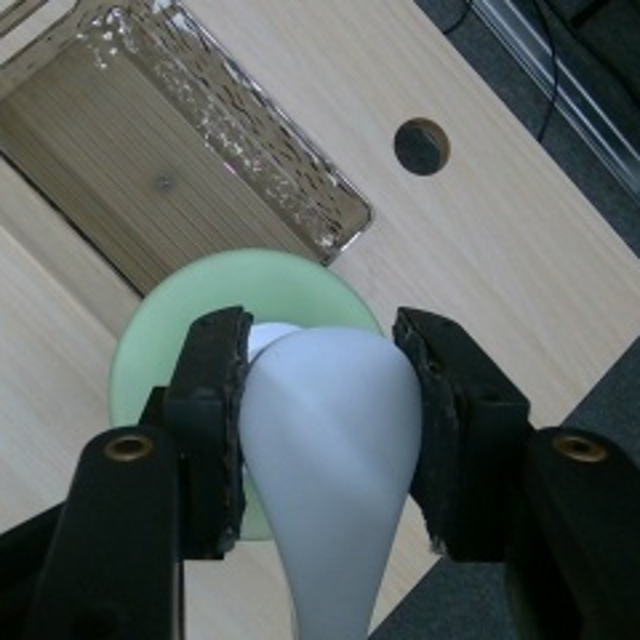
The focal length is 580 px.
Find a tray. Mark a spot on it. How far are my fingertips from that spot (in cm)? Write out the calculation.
Where the fingertips would meet: pixel (316, 353), depth: about 11.2 cm
Tray: pixel (129, 118), depth: about 44.8 cm
Forward = object depth - fingertip depth = 44.8 - 11.2 = 33.6 cm
Right of the fingertips: about -11.8 cm
Down from the fingertips: about -16.2 cm
Distance = sqrt(forward^2 + right^2 + down^2) = sqrt(33.6^2 + (-11.8)^2 + (-16.2)^2) = 39.1 cm
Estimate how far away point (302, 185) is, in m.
0.45
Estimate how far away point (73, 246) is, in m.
0.43
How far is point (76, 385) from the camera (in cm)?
42.7
